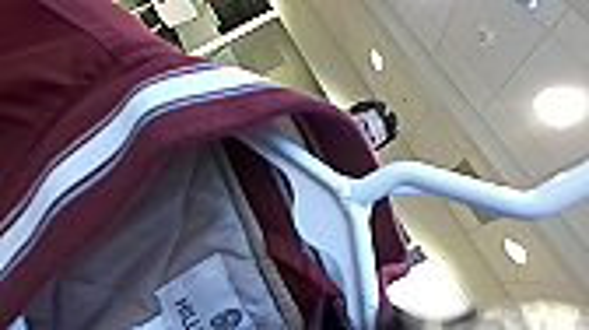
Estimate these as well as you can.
### Camera-to-point [503, 152] range? Answer in feet. No need to be exact.
7 feet

### What's the camera depth reading for point [510, 170]? Answer in feet. No need to be exact.
7 feet

### how far away is point [485, 135] from the camera in this shot
Answer in feet. No need to be exact.
8 feet

### I want to know how far point [485, 135] is from point [510, 170]. Answer in feet. No need to be exact.
1 foot

